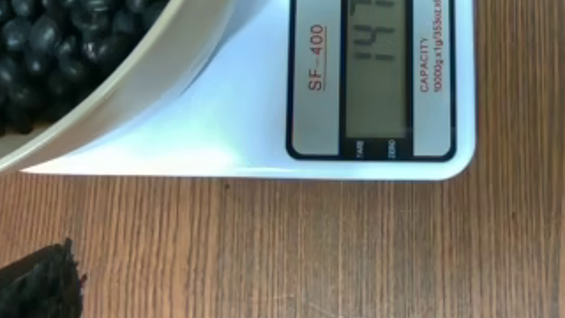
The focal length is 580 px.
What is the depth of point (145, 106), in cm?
13.7
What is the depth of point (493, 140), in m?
0.204
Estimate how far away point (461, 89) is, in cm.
19.2
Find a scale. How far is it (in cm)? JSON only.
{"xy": [329, 96], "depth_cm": 19.1}
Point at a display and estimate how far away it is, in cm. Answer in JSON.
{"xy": [376, 4], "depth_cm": 19.6}
